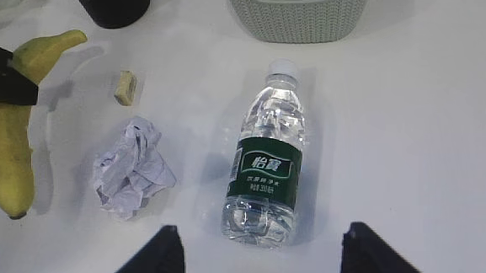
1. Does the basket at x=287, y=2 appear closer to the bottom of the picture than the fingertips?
No.
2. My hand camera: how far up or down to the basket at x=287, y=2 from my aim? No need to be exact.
Roughly 4 cm up.
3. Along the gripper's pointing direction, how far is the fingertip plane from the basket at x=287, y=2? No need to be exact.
About 31 cm, forward only.
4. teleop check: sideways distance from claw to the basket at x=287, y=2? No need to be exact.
3 cm to the right or so.
